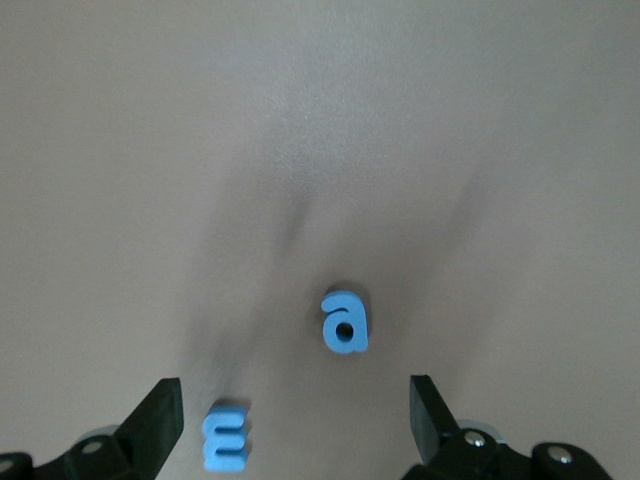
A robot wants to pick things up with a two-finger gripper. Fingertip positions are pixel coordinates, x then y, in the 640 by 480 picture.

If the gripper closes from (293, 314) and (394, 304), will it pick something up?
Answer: Yes

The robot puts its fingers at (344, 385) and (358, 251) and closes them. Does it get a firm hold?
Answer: Yes

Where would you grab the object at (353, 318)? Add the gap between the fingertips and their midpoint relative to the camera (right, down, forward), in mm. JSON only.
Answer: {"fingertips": [[303, 321], [384, 317]], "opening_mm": 46, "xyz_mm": [13, 44, 222]}

